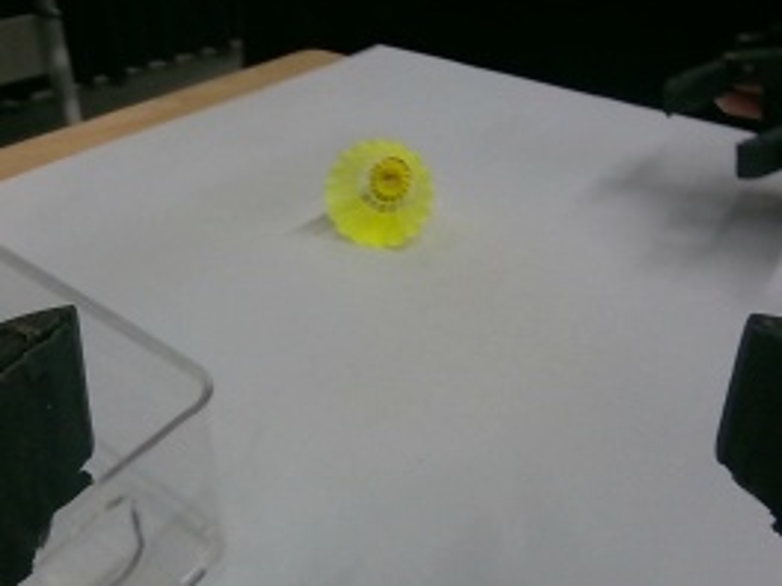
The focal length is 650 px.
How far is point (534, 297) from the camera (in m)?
0.355
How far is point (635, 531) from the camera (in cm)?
24.1
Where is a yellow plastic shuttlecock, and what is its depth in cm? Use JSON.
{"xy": [380, 190], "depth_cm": 38.0}
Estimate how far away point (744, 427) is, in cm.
8.4
